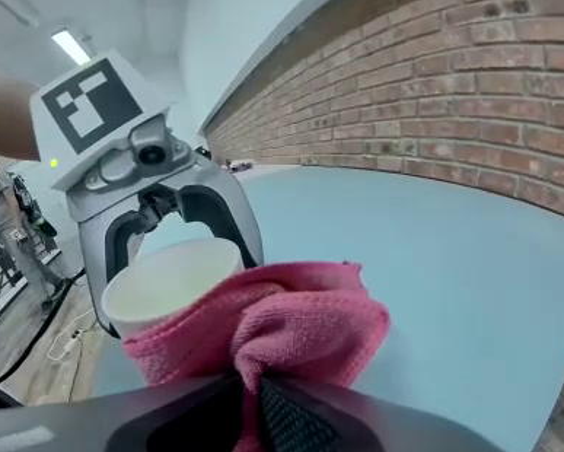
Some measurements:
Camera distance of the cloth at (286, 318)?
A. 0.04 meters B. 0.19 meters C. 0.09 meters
C
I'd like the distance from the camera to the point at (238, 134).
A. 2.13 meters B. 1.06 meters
A
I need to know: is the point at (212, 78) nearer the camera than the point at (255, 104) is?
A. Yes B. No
B
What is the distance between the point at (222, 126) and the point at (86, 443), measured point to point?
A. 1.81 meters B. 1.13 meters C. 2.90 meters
C
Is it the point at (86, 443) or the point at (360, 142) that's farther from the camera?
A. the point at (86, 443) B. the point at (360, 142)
B
